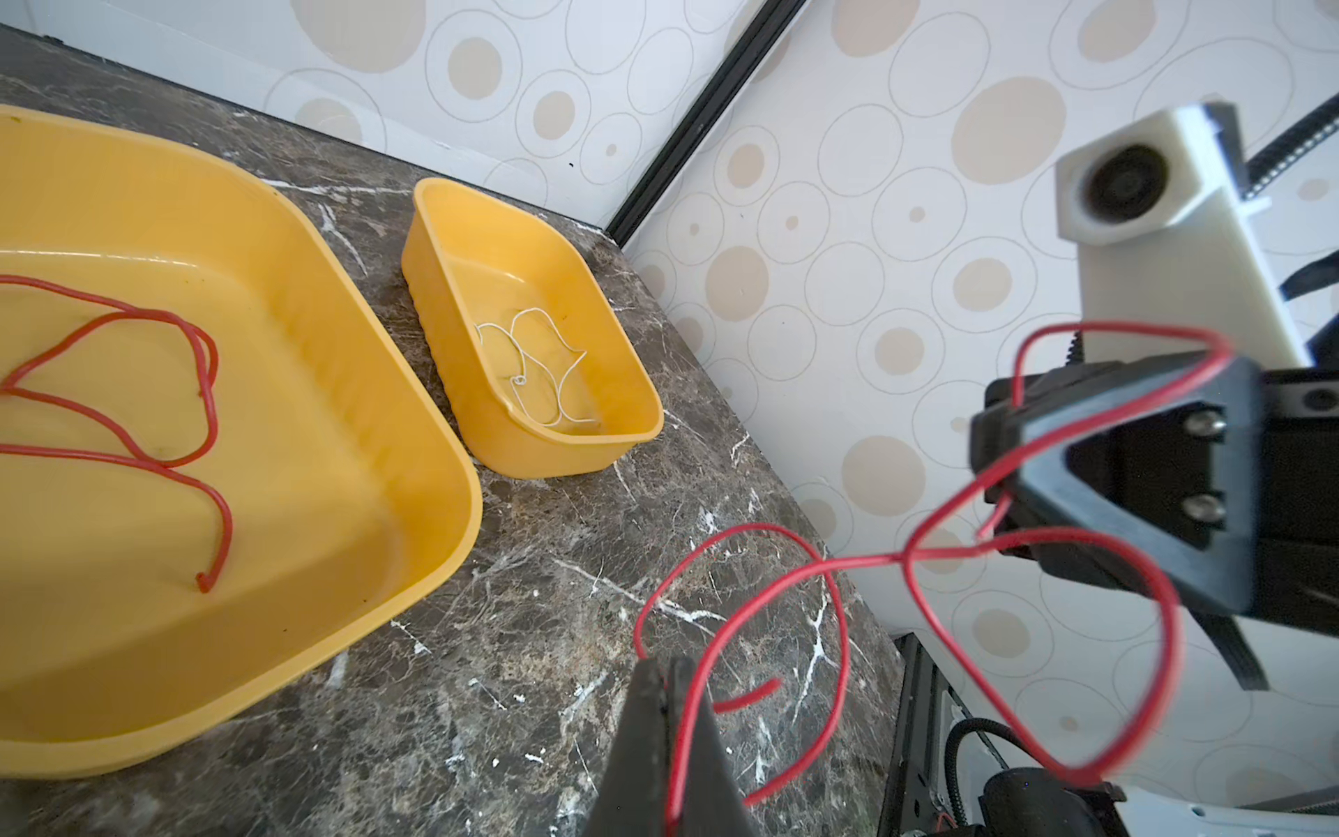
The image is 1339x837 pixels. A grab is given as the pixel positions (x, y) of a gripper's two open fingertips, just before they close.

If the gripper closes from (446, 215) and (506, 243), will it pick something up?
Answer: No

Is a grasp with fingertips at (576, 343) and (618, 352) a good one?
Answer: Yes

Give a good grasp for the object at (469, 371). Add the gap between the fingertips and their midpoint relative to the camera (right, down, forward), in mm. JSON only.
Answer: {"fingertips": [[590, 432], [621, 489]], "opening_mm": 48, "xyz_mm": [-44, 30, 354]}

